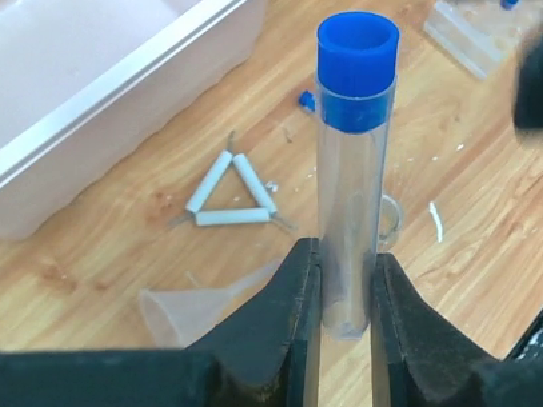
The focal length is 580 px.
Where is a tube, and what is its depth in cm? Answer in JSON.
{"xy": [358, 35], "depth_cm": 8.7}
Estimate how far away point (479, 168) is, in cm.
49.6
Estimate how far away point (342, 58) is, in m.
0.084
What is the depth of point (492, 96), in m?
0.519
